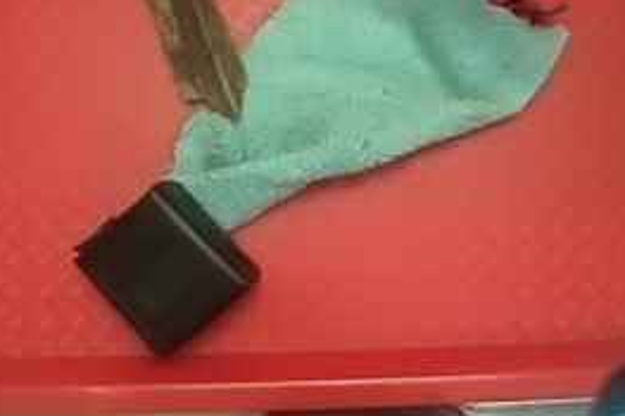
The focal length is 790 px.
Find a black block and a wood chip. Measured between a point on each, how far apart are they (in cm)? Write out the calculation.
Black block: at (167, 267), depth ≈ 26.5 cm
Wood chip: at (191, 27), depth ≈ 28.0 cm
Gap in the image plane ≈ 8.5 cm
Depth gap = 28.0 − 26.5 = 1.5 cm
Total distance = √(gap in the image plane² + depth gap²) = √(8.5² + 1.5²) = 8.6 cm
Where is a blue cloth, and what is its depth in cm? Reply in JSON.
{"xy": [379, 84], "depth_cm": 28.3}
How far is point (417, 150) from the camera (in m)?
0.289
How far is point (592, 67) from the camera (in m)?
0.293
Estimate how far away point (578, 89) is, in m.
0.292
